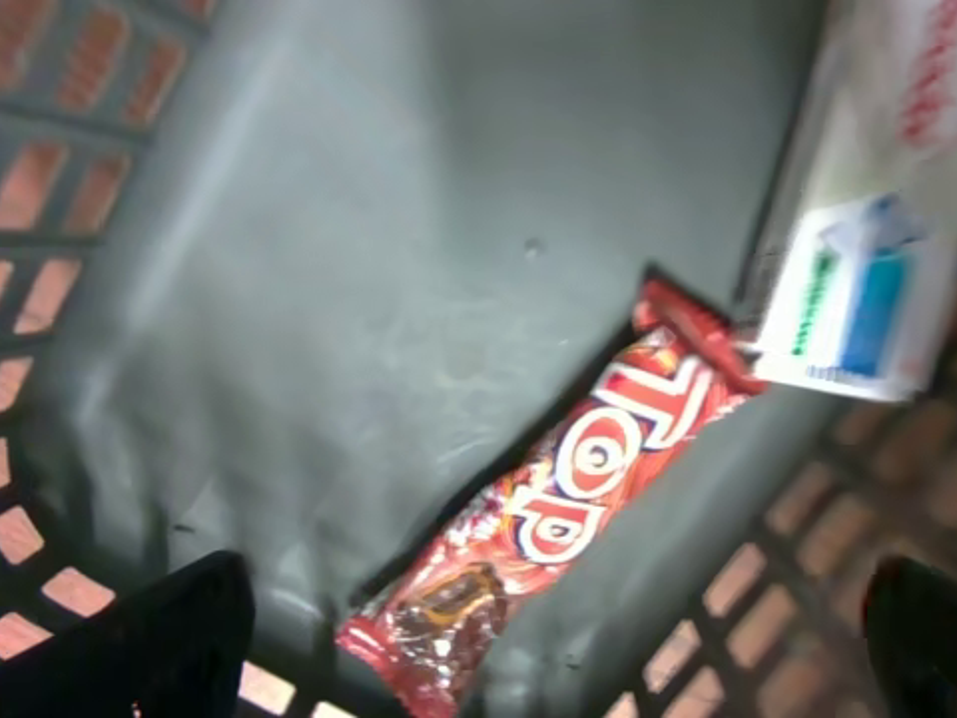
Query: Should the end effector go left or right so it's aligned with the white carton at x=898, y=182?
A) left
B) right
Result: B
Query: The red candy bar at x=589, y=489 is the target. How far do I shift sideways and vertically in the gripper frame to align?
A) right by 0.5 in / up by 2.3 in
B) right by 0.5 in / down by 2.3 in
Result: B
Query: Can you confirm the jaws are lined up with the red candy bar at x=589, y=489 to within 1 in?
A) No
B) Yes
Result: A
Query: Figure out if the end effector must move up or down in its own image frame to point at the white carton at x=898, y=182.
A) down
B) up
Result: B
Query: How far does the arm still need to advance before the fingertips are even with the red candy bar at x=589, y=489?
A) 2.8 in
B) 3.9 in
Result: B
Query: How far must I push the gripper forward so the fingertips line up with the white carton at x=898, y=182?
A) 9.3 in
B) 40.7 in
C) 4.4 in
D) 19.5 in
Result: C
